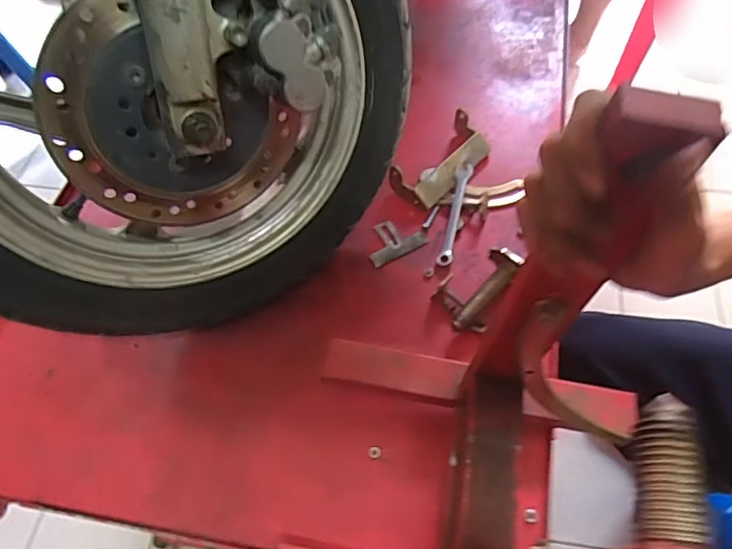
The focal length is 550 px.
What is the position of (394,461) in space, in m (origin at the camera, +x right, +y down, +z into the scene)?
(0.027, 0.173, 0.509)

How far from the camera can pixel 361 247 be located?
637 millimetres

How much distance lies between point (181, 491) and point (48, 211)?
0.268 metres

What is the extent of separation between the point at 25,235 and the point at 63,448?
0.226 metres

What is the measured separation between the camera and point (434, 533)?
1.552 ft

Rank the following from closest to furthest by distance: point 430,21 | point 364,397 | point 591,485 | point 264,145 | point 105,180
point 105,180 → point 264,145 → point 364,397 → point 430,21 → point 591,485

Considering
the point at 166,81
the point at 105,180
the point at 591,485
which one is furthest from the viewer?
the point at 591,485

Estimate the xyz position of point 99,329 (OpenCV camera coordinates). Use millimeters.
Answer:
(-232, 48, 500)

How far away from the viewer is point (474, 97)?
2.487ft

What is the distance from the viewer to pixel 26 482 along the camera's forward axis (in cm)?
53.4

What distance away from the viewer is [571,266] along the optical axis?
24.9 cm

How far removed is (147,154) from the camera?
0.422 m

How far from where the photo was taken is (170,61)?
360 mm

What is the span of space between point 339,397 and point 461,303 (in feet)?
0.533

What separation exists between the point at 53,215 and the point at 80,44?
6.03 inches

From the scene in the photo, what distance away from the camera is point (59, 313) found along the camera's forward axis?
472 mm

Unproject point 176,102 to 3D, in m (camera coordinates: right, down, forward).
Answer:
(-0.125, -0.114, 0.376)

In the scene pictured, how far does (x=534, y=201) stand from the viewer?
9.59 inches

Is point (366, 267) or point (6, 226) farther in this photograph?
point (366, 267)

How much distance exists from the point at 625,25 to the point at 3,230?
151.8cm

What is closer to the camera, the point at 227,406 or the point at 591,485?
the point at 227,406

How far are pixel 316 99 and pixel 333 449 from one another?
31.7 cm
